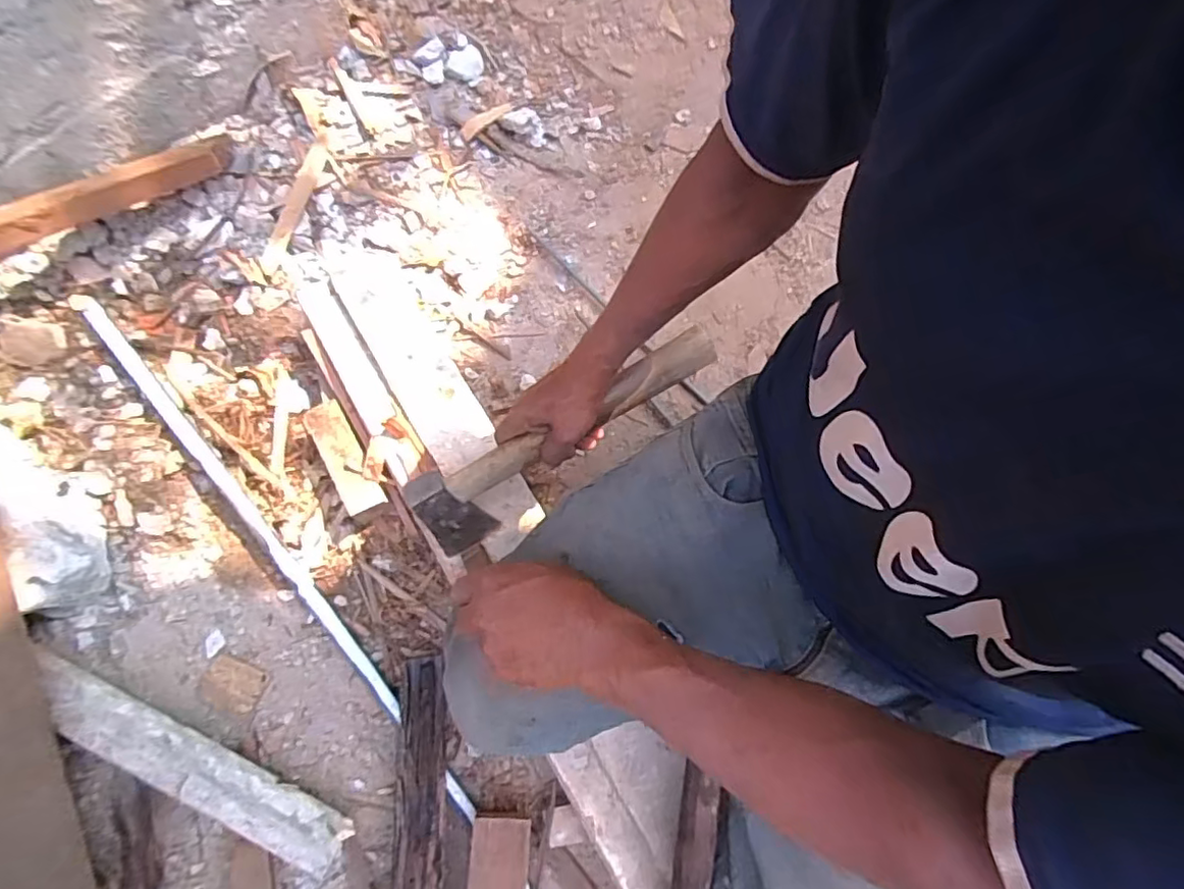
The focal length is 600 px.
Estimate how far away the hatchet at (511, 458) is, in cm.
59.1
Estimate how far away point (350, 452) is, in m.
0.671
